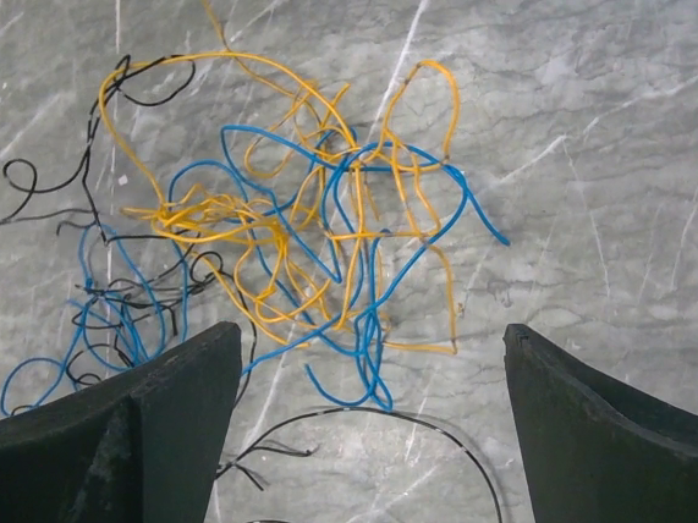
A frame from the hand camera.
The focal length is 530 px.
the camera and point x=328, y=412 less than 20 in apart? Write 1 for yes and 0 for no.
1
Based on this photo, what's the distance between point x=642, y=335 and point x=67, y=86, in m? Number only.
0.354
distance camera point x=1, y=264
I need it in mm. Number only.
369
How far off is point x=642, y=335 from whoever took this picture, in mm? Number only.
202
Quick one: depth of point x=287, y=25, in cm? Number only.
27.7
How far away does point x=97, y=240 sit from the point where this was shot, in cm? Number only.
33.1
